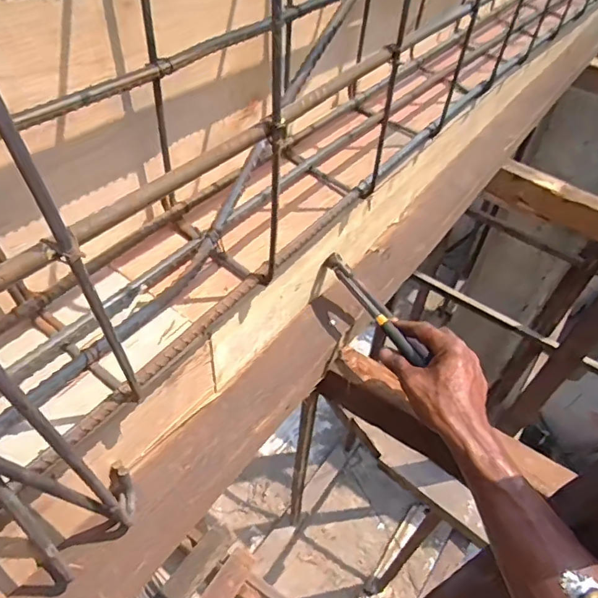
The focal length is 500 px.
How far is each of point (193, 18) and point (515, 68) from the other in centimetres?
68.8

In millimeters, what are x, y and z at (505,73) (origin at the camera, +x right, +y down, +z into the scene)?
(379, -408, 907)

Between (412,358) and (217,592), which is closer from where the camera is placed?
(412,358)

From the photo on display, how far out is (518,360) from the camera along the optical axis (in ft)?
7.659

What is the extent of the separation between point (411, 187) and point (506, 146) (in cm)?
35.1

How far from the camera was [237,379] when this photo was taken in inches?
21.53

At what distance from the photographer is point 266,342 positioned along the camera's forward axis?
0.578 m

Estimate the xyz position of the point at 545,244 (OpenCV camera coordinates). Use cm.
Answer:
(118.8, -25.7, 234.7)

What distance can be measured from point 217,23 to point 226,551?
50.66 inches

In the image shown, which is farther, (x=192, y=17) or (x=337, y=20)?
(x=337, y=20)

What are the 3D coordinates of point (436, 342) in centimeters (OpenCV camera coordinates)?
(14.3, 4.6, 50.4)

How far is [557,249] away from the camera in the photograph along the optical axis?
2283 mm

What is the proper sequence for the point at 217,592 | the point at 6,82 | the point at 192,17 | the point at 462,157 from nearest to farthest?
the point at 6,82 < the point at 192,17 < the point at 462,157 < the point at 217,592

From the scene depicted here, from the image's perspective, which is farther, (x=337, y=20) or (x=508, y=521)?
(x=337, y=20)

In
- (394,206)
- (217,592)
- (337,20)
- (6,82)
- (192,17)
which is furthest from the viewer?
(217,592)

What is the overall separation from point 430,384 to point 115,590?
0.333 meters

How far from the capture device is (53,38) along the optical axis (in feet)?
1.224

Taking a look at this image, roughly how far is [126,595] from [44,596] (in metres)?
0.063

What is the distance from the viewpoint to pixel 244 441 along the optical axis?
0.508 metres

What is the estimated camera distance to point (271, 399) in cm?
53.9

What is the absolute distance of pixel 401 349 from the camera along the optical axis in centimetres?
53.9

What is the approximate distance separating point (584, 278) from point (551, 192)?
1.172 meters

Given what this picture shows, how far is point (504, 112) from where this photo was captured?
0.985 meters
